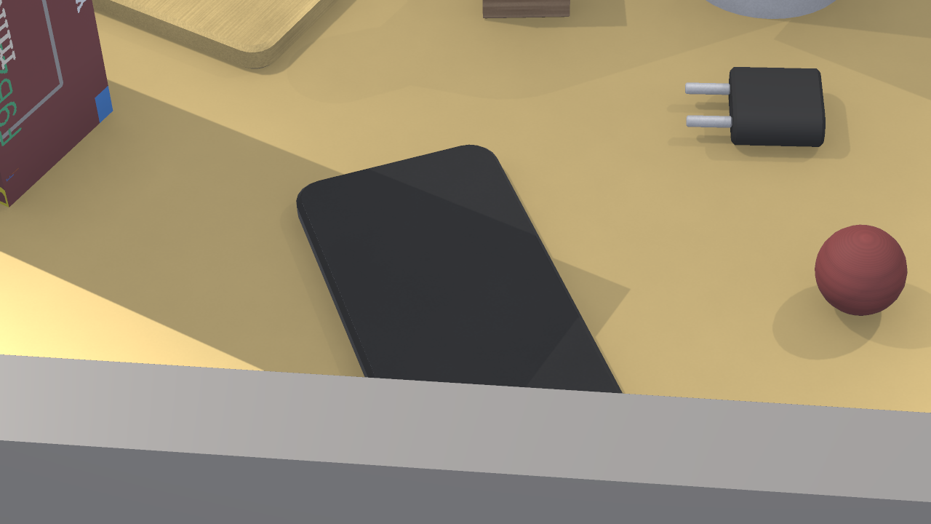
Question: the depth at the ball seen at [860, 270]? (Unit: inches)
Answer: It's 26.3 inches away.

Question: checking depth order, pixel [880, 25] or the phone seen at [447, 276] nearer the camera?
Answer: Looks like the phone seen at [447, 276].

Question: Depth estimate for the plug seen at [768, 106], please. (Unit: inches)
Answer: The camera is 29.3 inches from the plug seen at [768, 106].

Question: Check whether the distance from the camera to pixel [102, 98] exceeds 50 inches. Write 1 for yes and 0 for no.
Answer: 0

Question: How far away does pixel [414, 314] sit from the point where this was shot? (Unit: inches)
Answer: Somewhere near 26.9 inches.

